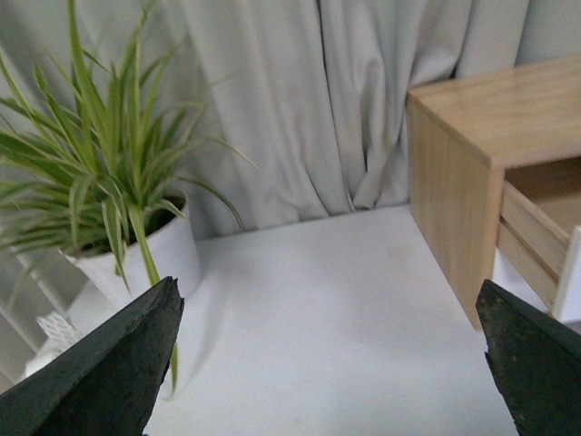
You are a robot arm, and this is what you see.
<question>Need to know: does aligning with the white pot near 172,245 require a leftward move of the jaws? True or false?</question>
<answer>True</answer>
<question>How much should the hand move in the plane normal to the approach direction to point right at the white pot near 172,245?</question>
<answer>Go 6.6 inches left and 7.9 inches down.</answer>
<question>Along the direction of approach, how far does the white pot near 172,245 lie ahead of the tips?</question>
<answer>The white pot near 172,245 is 12.8 inches ahead.</answer>
